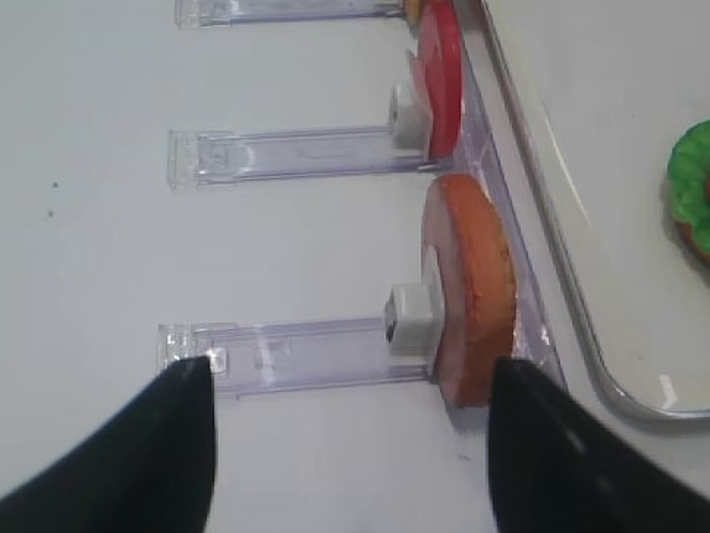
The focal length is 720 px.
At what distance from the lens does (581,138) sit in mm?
407

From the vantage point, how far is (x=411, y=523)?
30.4 cm

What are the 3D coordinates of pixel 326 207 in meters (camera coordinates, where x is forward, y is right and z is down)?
(0.391, -0.016, -0.032)

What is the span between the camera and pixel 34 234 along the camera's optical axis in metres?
0.385

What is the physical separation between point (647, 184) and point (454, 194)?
16.5 cm

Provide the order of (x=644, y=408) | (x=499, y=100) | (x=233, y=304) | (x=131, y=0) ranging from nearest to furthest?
(x=644, y=408)
(x=233, y=304)
(x=499, y=100)
(x=131, y=0)

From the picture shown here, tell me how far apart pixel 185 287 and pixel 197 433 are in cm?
26.7

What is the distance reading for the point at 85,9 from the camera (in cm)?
47.4

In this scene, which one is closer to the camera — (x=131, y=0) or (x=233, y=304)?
(x=233, y=304)

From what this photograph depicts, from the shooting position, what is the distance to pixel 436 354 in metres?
0.315

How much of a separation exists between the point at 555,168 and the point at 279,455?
21.2cm

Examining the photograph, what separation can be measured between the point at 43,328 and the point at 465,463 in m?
0.211

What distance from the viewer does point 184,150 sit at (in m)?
0.413

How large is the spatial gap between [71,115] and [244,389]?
210 mm

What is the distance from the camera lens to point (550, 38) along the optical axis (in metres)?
0.450

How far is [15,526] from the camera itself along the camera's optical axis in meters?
0.071

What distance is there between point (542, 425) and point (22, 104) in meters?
0.423

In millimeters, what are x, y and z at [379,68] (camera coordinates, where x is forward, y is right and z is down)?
(447, 15, -125)

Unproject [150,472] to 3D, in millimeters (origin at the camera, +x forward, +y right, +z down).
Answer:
(88, -24, 24)

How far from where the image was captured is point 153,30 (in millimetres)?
464

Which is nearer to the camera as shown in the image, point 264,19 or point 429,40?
point 429,40

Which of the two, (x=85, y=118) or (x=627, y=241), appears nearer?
(x=627, y=241)

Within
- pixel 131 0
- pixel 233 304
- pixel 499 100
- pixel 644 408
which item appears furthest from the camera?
pixel 131 0
